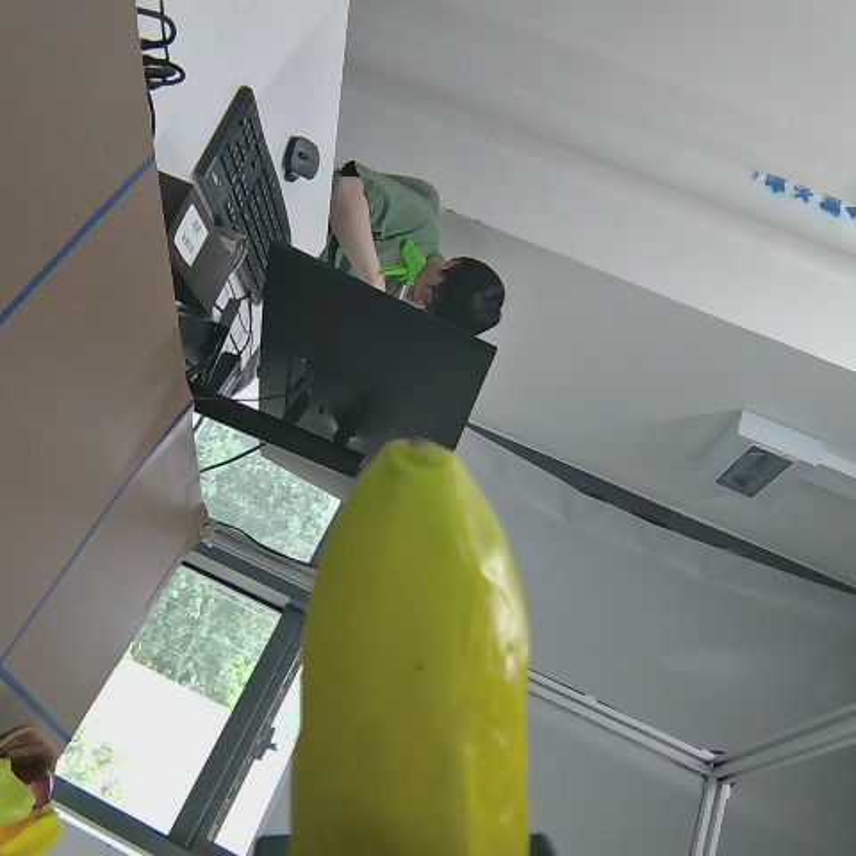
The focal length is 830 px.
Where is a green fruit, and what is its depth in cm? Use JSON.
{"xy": [411, 753], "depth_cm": 11.6}
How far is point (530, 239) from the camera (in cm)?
230.7
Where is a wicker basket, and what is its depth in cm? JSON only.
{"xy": [18, 744], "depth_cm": 98.7}
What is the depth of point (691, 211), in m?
2.354
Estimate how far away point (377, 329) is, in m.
1.068
